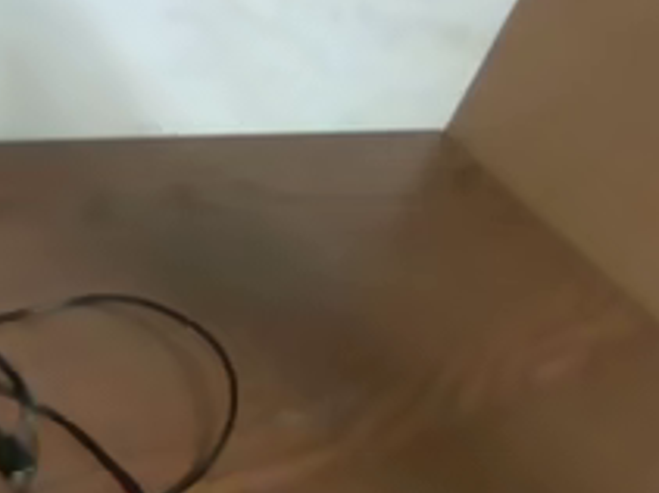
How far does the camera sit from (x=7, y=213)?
69.5cm

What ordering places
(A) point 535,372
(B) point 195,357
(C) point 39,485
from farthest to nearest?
(A) point 535,372, (B) point 195,357, (C) point 39,485

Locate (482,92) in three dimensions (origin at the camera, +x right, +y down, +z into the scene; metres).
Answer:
(0.175, -0.176, 1.166)

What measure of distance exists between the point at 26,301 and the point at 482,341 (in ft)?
1.263

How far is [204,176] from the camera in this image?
2.827 ft

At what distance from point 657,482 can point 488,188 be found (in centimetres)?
41.8

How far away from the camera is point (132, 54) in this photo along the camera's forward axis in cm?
79.7

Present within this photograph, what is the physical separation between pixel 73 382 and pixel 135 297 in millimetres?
103

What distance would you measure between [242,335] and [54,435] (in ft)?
0.592

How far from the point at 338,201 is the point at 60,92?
27.8cm

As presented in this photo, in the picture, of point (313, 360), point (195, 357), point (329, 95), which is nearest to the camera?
point (195, 357)

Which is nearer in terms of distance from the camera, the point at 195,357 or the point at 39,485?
the point at 39,485

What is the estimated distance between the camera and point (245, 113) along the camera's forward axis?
93.6 centimetres

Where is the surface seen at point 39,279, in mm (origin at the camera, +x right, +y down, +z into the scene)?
(-187, 22, 656)

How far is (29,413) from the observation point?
561mm

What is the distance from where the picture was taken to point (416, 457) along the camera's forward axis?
0.684 metres

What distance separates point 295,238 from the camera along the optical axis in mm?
844

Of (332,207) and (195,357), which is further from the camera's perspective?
(332,207)

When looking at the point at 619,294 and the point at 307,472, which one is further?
the point at 619,294

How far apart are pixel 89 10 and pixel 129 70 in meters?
0.074

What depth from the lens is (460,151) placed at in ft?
3.856

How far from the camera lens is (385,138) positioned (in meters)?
1.102

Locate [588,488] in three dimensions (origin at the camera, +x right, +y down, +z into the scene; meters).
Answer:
(0.194, 0.181, 0.750)
